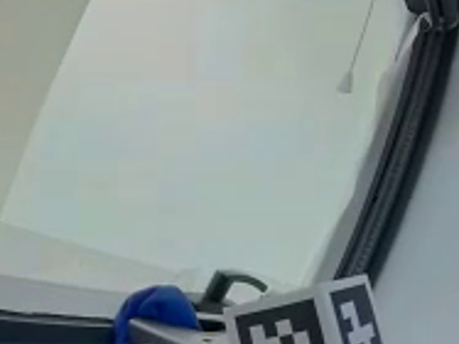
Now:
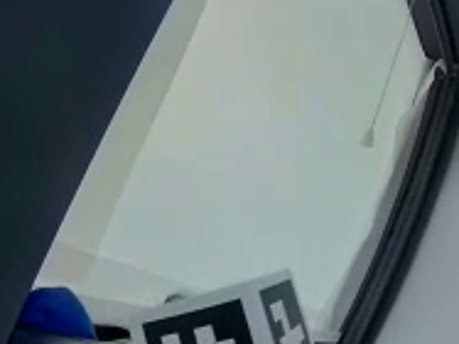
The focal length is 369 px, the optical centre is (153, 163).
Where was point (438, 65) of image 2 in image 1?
[422, 17]
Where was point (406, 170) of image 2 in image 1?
[389, 132]
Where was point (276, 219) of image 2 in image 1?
[239, 182]
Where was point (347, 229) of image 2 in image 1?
[325, 196]
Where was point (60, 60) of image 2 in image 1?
out of view
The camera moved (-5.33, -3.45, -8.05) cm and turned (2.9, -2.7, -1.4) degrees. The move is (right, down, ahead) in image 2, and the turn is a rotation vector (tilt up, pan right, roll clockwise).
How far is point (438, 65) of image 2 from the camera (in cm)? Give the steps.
In image 1: (422, 17)
Lens distortion: too large to triangulate
Depth ≈ 75.2 cm
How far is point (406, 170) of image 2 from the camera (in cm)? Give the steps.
In image 1: (389, 132)
Lens distortion: too large to triangulate
Depth ≈ 76.9 cm
